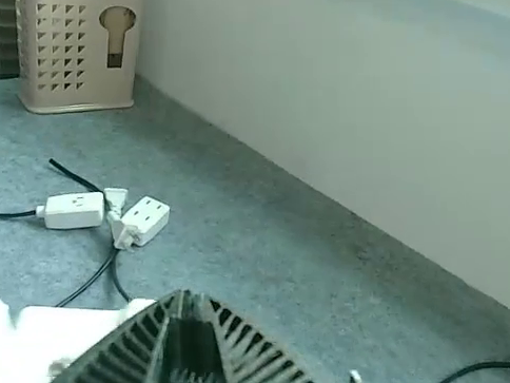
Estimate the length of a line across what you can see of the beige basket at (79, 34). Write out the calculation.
Actual size ~ 18.3 cm
Opposite edges: (18, 36), (138, 36)
Size in pixels = 138 - 18 = 120 px
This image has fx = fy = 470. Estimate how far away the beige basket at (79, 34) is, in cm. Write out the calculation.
Depth = focal length * actual size / size in pixels = 470 * 18.3 / 120 = 71.7 cm
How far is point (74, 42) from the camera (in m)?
0.730
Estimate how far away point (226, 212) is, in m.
0.607
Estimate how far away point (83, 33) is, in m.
0.732
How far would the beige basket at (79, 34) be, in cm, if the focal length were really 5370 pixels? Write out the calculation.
Depth = focal length * actual size / size in pixels = 5370 * 18.3 / 120 = 818.9 cm
